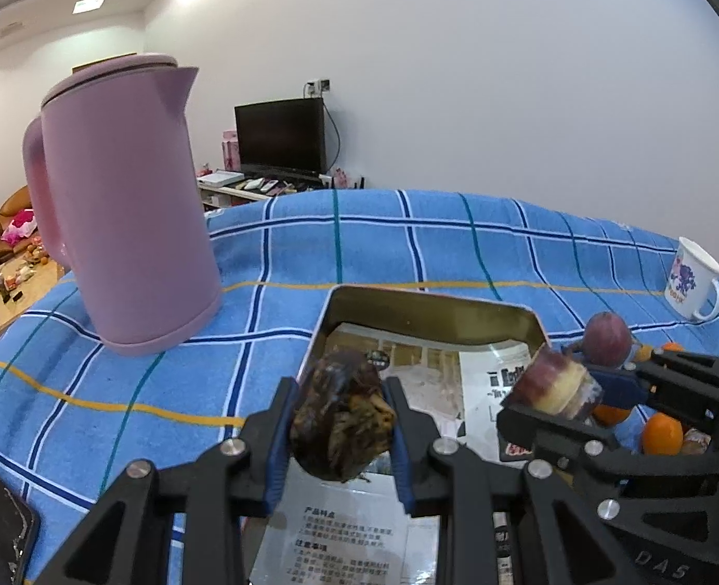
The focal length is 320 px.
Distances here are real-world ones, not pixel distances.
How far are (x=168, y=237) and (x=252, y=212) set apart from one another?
0.489ft

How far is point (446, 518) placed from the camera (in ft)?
0.197

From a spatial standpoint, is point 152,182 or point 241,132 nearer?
point 152,182

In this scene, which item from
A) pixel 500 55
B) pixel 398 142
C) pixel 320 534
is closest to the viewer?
pixel 320 534

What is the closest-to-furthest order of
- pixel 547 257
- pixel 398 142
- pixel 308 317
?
pixel 308 317, pixel 547 257, pixel 398 142

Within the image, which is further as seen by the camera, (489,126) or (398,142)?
(398,142)

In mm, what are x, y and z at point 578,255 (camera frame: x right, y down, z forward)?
(295, -52, 351)

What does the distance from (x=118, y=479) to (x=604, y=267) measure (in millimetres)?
513

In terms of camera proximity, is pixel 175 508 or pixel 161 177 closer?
pixel 175 508

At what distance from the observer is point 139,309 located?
20.3 cm

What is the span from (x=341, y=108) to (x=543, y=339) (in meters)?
1.725

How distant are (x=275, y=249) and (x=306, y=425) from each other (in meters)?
0.266

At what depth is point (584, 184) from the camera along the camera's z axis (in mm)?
1021

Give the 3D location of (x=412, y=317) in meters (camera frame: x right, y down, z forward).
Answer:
(0.039, 0.018, 0.230)

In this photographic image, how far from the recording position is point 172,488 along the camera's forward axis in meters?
0.059

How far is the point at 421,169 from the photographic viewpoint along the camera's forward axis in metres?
1.465

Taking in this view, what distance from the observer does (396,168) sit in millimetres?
1543

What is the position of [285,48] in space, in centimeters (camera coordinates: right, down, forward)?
(-43.0, -153.6, 152.0)

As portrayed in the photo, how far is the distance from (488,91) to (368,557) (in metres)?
1.501

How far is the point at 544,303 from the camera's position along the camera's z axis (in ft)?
0.956

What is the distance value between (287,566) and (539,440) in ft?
0.405

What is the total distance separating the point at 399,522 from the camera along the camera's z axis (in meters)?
0.128

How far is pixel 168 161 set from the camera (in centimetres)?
18.3
